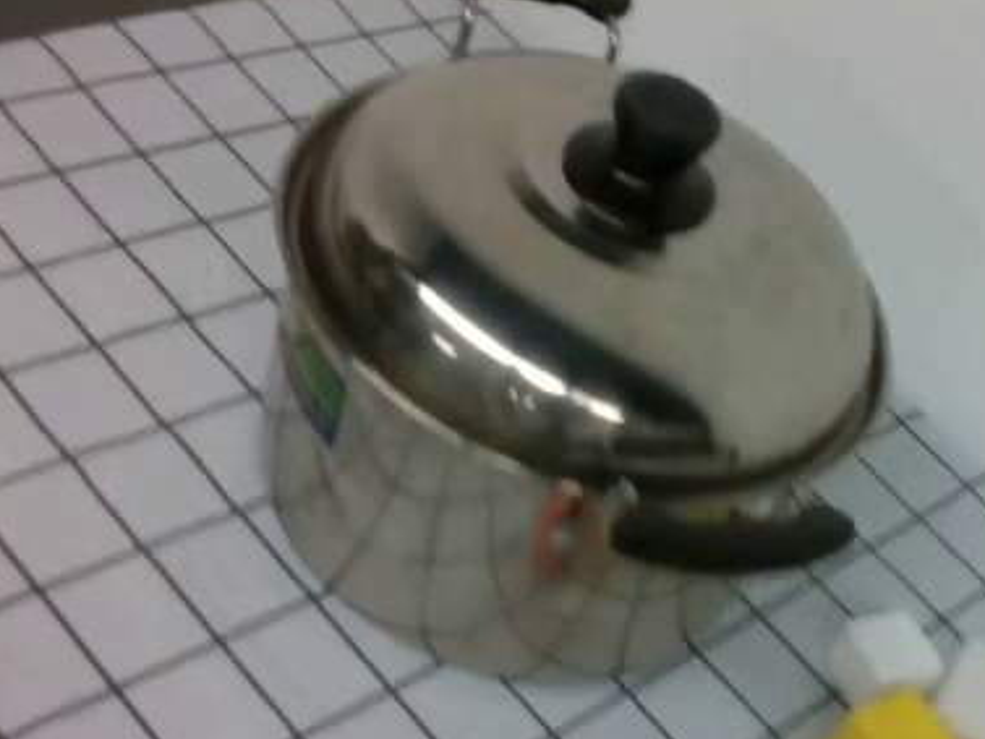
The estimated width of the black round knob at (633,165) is 53 mm.
